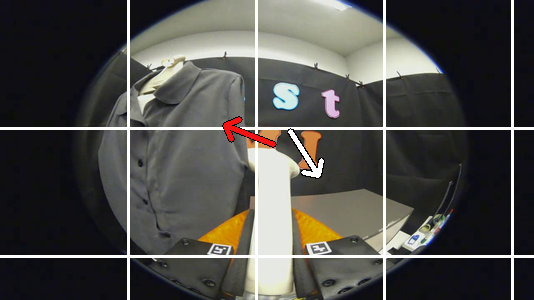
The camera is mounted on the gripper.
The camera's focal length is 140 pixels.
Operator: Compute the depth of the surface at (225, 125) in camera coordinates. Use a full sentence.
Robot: The camera sees the surface at (225, 125) at a depth of 22.9 cm.
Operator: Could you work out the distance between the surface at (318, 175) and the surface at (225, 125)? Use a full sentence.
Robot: The vector from the surface at (318, 175) to the surface at (225, 125) has a length of 92.6 cm.
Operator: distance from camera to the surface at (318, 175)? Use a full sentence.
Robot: The distance from the camera to the surface at (318, 175) comes out to 100.0 cm.
